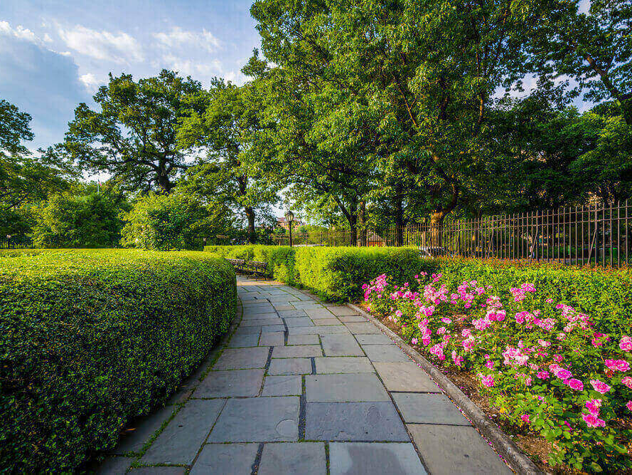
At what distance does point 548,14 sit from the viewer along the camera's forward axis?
862 centimetres

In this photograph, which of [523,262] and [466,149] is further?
[466,149]

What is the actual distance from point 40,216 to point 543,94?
23715mm

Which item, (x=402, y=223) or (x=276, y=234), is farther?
(x=276, y=234)

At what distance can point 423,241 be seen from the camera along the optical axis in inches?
344

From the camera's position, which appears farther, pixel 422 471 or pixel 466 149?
pixel 466 149

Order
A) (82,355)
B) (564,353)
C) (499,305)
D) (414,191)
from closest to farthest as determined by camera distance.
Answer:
(82,355) → (564,353) → (499,305) → (414,191)

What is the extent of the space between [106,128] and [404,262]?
23489mm

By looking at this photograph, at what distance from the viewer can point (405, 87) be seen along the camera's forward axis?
31.8 ft

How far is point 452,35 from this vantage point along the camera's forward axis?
8020 millimetres

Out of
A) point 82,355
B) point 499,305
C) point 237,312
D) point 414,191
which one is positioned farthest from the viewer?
point 414,191

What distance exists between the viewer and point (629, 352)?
75.2 inches

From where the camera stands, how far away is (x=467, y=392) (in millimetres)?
2276

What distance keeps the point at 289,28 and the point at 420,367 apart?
44.2 ft

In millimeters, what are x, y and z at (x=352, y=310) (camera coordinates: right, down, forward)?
(667, 1344, 4897)

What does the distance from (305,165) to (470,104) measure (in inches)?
269

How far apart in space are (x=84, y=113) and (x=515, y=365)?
26.5 metres

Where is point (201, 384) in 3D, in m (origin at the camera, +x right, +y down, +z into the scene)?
(-1.07, 1.37, 2.42)

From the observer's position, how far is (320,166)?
11.2m

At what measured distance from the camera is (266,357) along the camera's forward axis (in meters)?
3.00

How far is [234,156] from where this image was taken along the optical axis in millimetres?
17112

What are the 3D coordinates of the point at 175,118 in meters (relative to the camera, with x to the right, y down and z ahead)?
(-11.06, -9.34, 20.43)

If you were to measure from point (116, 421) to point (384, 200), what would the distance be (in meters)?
14.9
